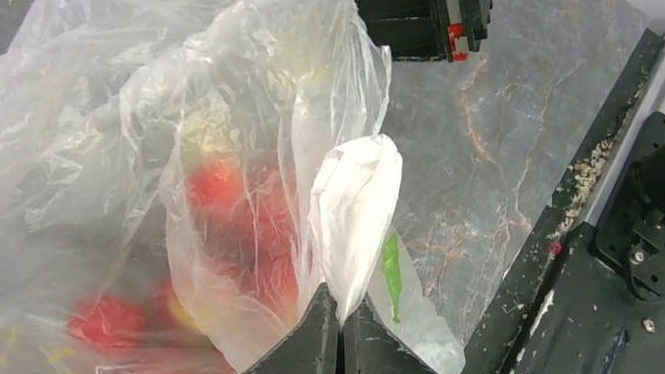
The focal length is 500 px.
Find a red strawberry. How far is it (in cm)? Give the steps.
Position in the image: (105, 324)
Opposite edges: (76, 308), (140, 340)
Size in the image = sqrt((140 - 76)**2 + (340 - 308)**2) = 72 px
Real size ~ 3.9 cm
Distance from the camera = focal length * real size / size in the image = 500 * 3.9 / 72 = 27.1 cm
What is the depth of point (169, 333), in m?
0.273
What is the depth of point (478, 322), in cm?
34.5
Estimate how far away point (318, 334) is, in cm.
10.1
